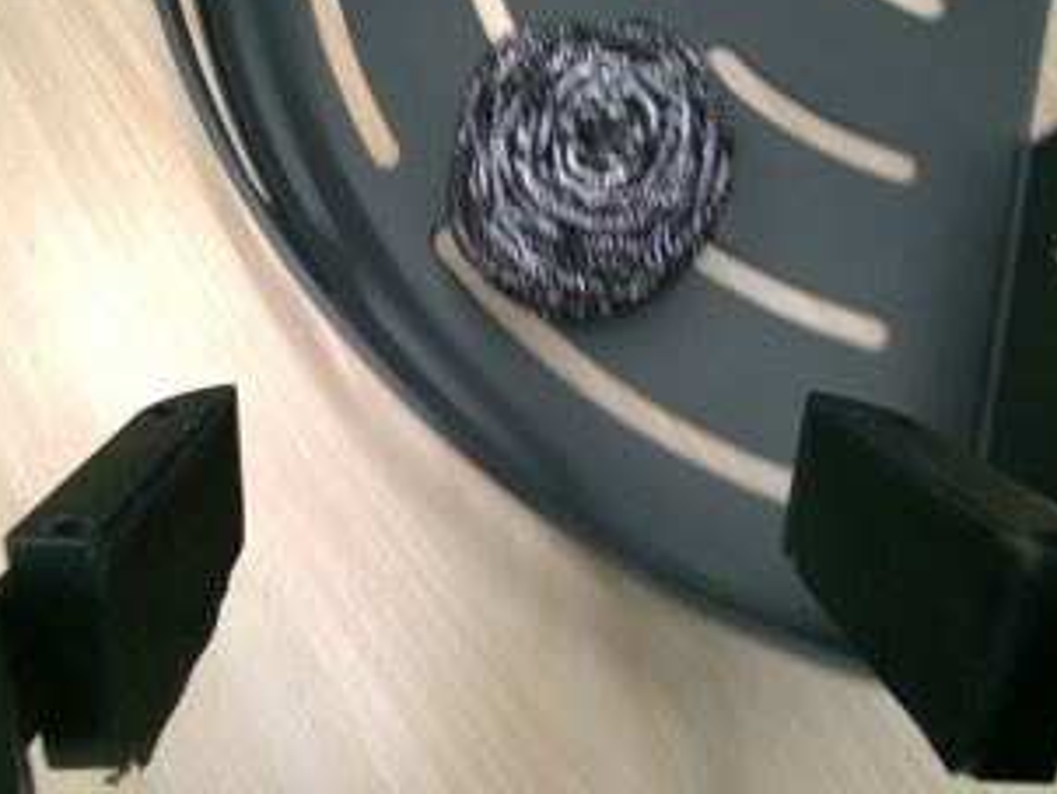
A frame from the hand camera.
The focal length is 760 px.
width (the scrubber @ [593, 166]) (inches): 2.3
